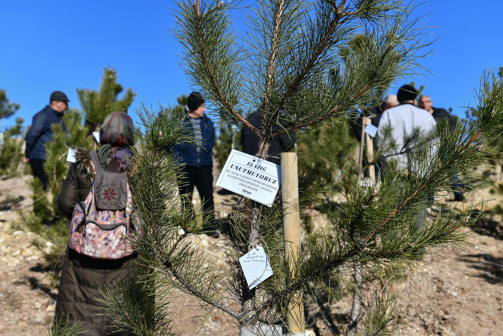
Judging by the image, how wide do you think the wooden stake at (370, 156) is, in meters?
approximately 0.045 meters

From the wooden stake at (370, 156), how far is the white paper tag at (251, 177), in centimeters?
approximately 139.6 centimeters

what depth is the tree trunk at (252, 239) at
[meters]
approximately 1.435 meters

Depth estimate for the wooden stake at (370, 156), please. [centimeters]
approximately 257.2 centimeters

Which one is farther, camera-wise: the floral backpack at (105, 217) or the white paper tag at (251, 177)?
the floral backpack

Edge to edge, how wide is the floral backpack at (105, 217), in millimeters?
approximately 325 millimeters

